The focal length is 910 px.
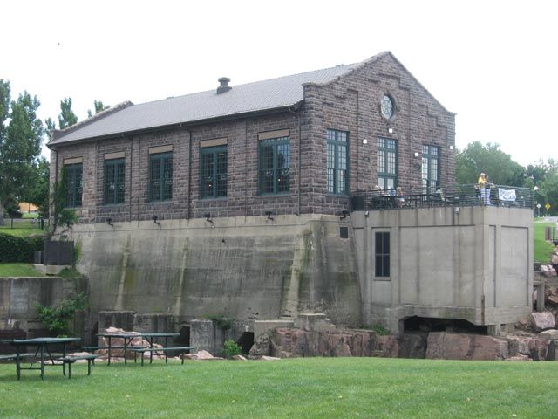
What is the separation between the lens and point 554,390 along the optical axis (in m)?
17.2

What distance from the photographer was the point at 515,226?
34.1m

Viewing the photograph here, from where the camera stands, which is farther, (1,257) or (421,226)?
(1,257)

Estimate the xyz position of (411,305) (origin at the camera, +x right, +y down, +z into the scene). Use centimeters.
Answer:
(495, 356, 3375)

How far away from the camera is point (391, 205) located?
115 feet

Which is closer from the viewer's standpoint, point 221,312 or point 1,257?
point 221,312

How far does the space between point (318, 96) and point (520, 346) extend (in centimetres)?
1191

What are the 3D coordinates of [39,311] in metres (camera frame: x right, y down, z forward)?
(-10.60, 4.50, 40.12)

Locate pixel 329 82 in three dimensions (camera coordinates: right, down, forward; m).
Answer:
(1.96, -4.95, 35.34)

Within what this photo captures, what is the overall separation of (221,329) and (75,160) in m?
15.1

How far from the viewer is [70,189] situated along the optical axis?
4659 cm

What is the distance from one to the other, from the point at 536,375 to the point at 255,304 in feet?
56.0

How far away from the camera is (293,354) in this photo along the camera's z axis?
31.7 meters

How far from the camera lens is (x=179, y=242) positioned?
39.6 metres

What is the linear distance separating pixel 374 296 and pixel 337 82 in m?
8.52

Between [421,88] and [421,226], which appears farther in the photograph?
[421,88]

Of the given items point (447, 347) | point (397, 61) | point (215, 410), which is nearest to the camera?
point (215, 410)

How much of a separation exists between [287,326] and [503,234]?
28.5 feet

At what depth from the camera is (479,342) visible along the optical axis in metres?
31.5

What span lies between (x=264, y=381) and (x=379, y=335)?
14.8m

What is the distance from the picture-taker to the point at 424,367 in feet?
71.8

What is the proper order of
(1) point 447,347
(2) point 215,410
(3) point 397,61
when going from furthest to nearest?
(3) point 397,61 > (1) point 447,347 > (2) point 215,410

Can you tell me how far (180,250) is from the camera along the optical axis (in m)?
39.4
